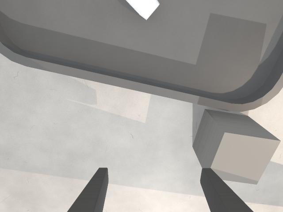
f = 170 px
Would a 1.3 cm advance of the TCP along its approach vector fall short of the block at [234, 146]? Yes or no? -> yes
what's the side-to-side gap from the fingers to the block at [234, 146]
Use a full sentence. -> The off-center distance of the block at [234, 146] from the gripper centerline is 0.065 m right.
